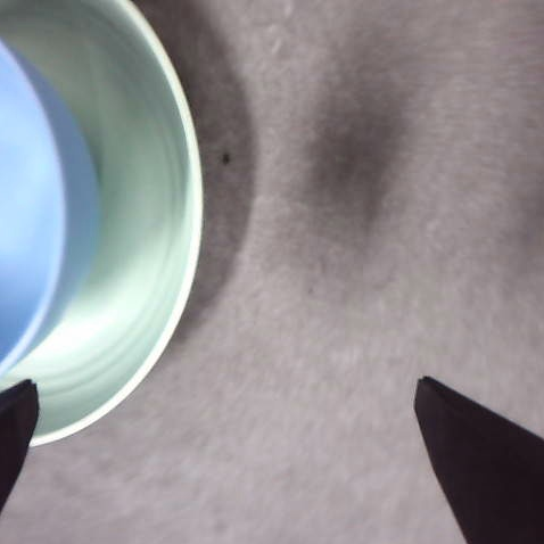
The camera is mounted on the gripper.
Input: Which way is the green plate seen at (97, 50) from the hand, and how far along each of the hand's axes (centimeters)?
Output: Left 5.3 cm, up 8.0 cm, forward 12.2 cm.
